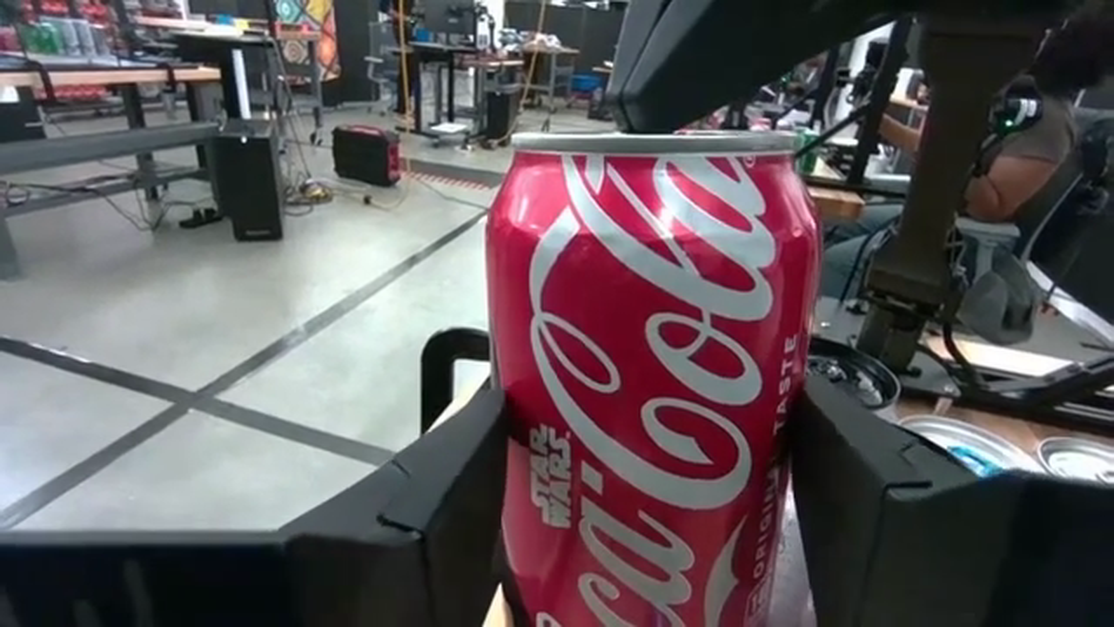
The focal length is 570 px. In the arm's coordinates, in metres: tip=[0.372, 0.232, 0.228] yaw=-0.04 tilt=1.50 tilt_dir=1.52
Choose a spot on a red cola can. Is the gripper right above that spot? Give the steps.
Red cola can: at (653, 364)
Where the gripper would land: (612, 416)
Gap right in the image ≈ 0.003 m
Gap up in the image ≈ -0.017 m (as if seen from straight overhead; perspective puts the point's pixel above the landing spot)
Image right, in the arm's axes = (cos(yaw), sin(yaw)) = (cos(-0.04), sin(-0.04)) = (0.999, -0.040)
Image up, in the arm's axes = (-sin(yaw), cos(yaw)) = (0.040, 0.999)
Move = gap right × image right + gap up × image up = 0.003 × (0.999, -0.040) + (-0.017) × (0.040, 0.999) = (0.002, -0.017) m
Target = tip + move = (0.372, 0.232) + (0.002, -0.017) = (0.374, 0.215) m
Distance to move = √(0.002² + (-0.017)²) = 0.017 m
Lined up (within 0.02 m)? 0.017 < 0.02, so yes
